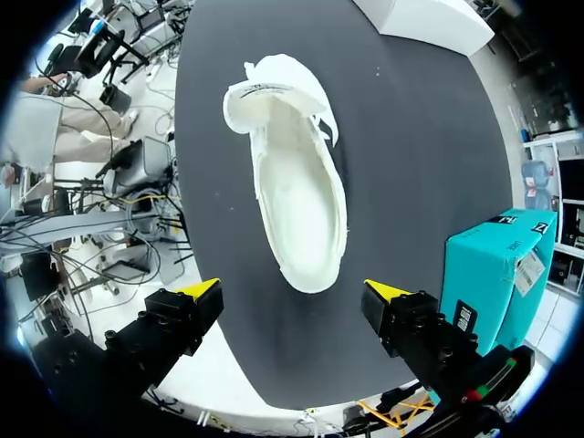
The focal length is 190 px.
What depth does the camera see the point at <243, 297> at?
That's 27.4 cm.
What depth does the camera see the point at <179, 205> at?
That's 92.3 cm.
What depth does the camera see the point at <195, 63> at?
That's 24.7 cm.
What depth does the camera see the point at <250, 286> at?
That's 27.2 cm.
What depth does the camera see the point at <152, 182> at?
That's 81.7 cm.
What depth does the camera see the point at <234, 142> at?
That's 25.6 cm.
